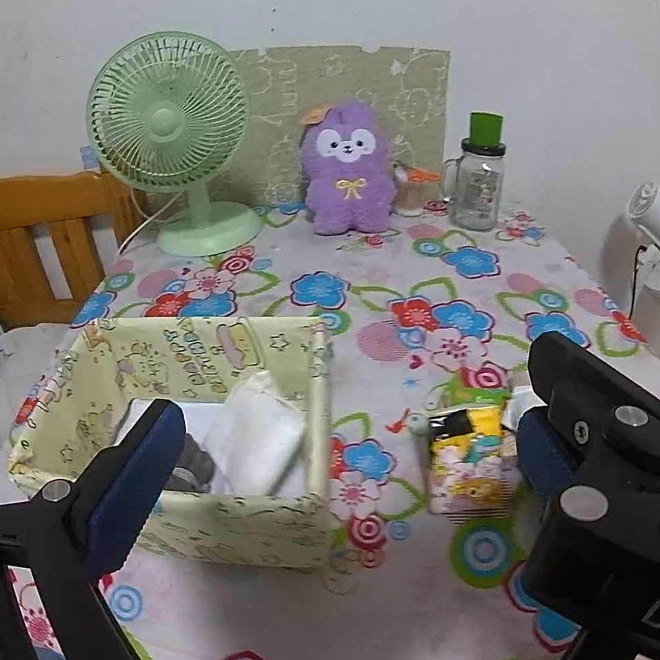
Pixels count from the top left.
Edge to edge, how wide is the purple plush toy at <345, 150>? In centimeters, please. Around 12.7 centimeters
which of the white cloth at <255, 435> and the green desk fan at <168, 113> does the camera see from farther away The green desk fan
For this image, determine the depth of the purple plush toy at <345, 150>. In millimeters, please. Around 615 millimeters
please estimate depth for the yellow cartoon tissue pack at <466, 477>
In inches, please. Around 10.1 inches
